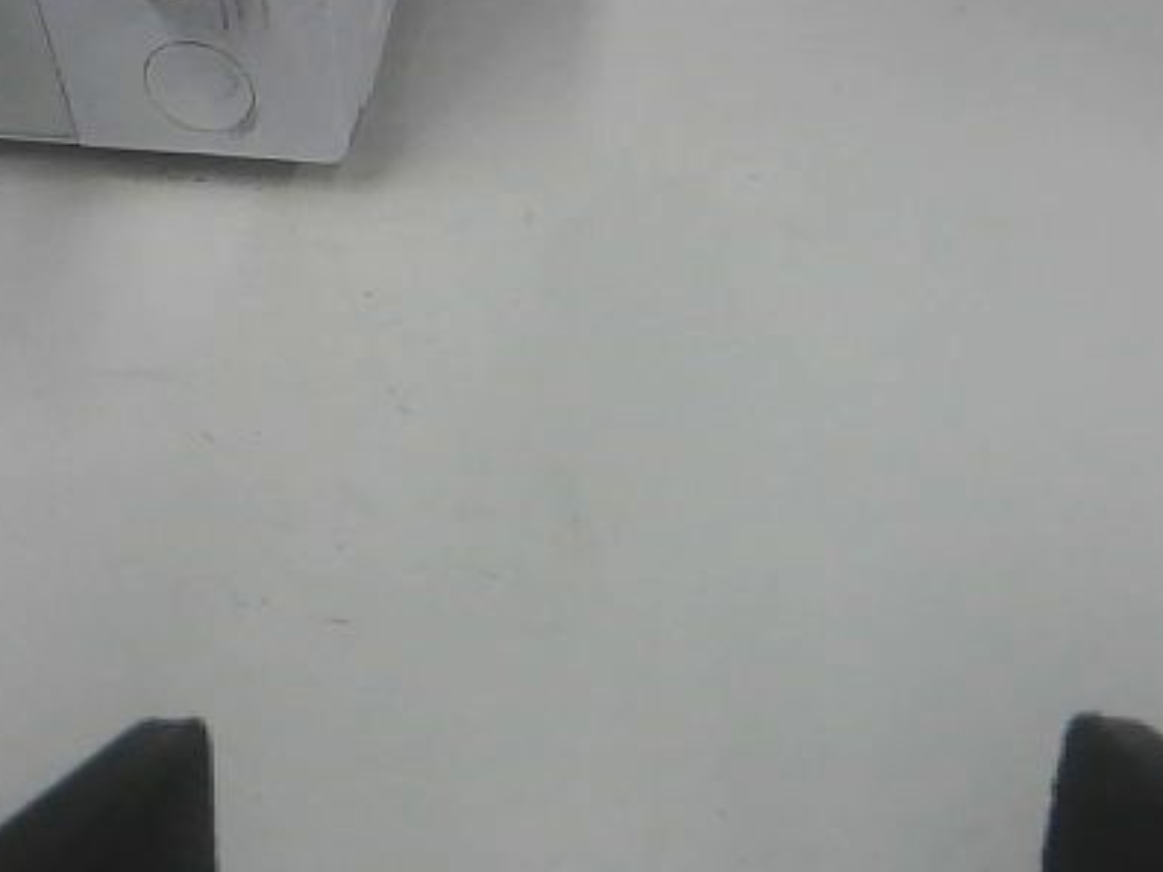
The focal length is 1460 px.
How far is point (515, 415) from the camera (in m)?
0.466
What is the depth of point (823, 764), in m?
0.393
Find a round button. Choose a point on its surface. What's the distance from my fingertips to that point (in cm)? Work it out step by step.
Where the fingertips would meet: pixel (639, 822), depth ≈ 12.0 cm
Round button: pixel (198, 80), depth ≈ 48.9 cm
Ahead = object depth − fingertip depth = 48.9 − 12.0 = 36.9 cm
Right of the fingertips ≈ -14.6 cm
Down from the fingertips ≈ -15.1 cm
Straight-line distance = √(ahead² + right² + down²) = √(36.9² + (-14.6)² + (-15.1)²) = 42.5 cm
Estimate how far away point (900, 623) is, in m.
0.424
